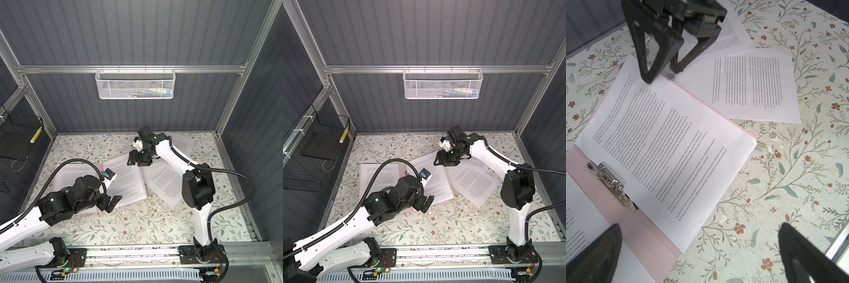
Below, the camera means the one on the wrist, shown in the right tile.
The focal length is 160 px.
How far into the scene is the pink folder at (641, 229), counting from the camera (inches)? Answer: Approx. 10.9 in
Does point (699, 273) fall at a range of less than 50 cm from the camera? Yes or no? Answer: Yes
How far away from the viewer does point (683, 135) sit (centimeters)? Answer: Approx. 29.5 cm
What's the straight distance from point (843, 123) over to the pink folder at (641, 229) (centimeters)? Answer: Approx. 45.5 cm
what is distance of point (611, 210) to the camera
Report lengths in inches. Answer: Approx. 11.2 in
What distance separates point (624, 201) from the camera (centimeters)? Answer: Approx. 29.2 cm
